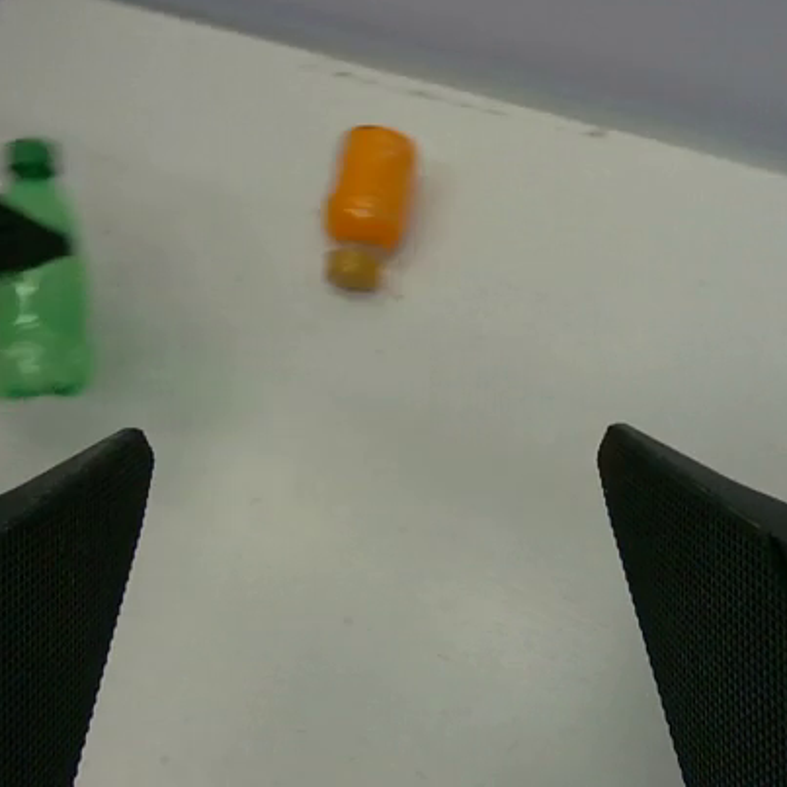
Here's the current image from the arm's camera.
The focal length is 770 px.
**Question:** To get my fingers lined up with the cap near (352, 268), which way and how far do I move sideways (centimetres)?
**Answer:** 2.1 centimetres left.

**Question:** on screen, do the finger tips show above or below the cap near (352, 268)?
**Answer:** Below.

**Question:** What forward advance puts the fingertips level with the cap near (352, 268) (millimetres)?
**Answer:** 314 millimetres.

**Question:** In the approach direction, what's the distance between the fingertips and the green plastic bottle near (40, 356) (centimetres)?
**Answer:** 19.1 centimetres.

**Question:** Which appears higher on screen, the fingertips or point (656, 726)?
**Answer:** The fingertips.

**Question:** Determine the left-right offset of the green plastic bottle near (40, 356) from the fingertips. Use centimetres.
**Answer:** 19.9 centimetres left.

